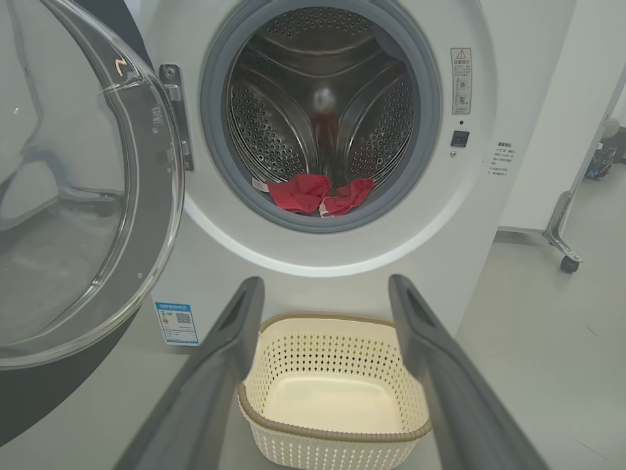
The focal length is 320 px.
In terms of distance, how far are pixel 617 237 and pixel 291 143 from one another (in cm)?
155.4

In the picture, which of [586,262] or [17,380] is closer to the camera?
[17,380]

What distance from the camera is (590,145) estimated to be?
3.313 ft

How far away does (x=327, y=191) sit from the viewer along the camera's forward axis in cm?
58.3

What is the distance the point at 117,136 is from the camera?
0.313m

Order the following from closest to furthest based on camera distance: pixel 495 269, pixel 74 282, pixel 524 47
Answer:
pixel 74 282, pixel 524 47, pixel 495 269

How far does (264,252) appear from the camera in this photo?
54.6 centimetres

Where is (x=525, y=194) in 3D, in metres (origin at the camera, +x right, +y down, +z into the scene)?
(0.753, -0.144, 1.108)

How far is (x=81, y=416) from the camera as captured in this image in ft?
1.717

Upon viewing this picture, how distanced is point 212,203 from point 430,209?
1.127 feet

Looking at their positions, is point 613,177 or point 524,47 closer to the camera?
point 524,47

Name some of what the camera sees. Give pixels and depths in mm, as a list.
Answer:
- basket (327, 319): 579 mm

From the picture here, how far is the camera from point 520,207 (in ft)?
3.733

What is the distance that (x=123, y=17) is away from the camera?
33.4 centimetres

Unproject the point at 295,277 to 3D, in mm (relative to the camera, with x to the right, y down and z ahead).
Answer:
(-30, 74, 546)

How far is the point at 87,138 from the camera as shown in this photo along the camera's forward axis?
0.970 ft

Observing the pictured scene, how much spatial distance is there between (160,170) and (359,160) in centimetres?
56.0

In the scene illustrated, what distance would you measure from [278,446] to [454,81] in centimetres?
53.4
